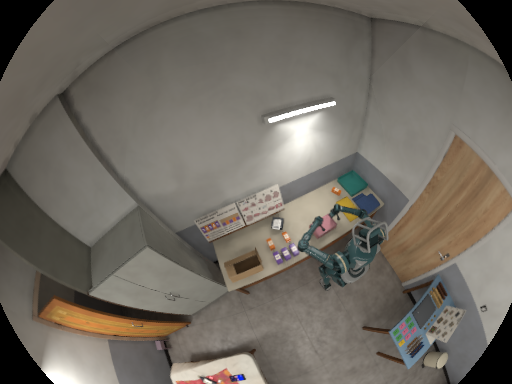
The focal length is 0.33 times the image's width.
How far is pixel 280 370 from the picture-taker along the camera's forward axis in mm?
1235

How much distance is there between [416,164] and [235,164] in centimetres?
167.7

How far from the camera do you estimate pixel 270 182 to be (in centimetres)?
159.9

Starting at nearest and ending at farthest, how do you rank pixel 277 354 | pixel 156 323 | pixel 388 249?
pixel 156 323 → pixel 277 354 → pixel 388 249

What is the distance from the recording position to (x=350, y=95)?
3.924 feet

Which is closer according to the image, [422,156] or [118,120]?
[118,120]

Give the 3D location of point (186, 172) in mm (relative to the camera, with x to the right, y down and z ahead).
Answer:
(-514, -144, 1165)

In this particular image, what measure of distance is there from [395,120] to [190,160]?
71.96 inches

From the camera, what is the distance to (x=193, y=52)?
2.097 ft

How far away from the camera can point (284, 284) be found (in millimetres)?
2032

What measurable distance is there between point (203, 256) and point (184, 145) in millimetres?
1569

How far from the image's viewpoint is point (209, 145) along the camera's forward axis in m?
1.10

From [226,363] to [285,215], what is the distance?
1825 millimetres

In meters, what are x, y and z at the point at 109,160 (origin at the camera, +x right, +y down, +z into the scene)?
(-0.991, -0.213, 0.817)

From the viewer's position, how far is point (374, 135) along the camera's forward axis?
1.44 metres

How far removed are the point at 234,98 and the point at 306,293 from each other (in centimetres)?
230.5

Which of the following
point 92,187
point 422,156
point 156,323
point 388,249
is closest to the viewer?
point 92,187

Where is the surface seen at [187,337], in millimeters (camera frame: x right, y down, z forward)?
(-1000, 2125, 1654)

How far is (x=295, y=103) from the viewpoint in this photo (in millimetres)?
1103

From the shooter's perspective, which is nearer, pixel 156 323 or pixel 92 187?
pixel 92 187

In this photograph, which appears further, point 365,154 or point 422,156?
point 365,154

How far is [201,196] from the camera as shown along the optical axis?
4.538 feet

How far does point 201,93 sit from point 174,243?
1220 mm
